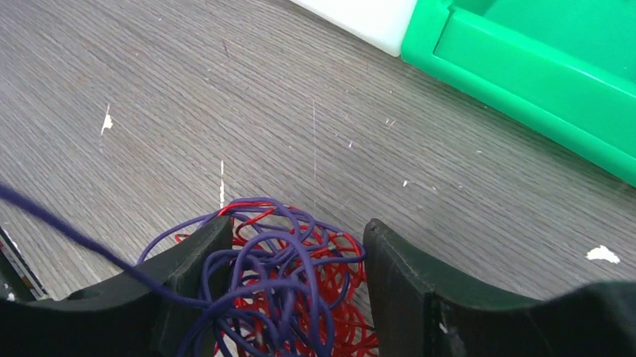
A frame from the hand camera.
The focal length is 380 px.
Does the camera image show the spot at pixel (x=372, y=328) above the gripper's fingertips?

no

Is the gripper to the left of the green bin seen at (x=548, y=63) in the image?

yes

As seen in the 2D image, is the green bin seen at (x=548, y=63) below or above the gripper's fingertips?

above

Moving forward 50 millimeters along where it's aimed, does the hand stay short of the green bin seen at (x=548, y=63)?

no

